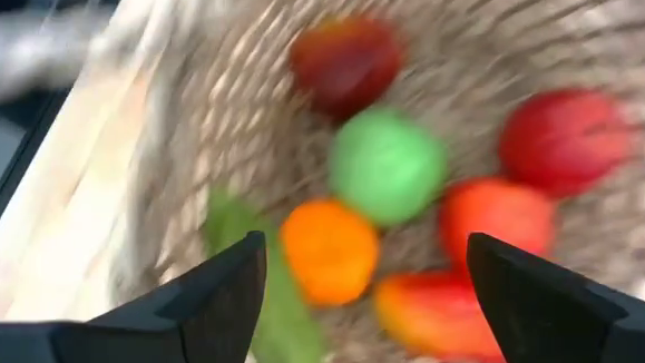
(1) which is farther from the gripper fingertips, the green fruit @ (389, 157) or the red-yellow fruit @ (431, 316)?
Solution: The red-yellow fruit.
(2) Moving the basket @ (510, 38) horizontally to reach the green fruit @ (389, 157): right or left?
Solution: Left.
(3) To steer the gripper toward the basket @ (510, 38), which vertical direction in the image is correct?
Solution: Up.
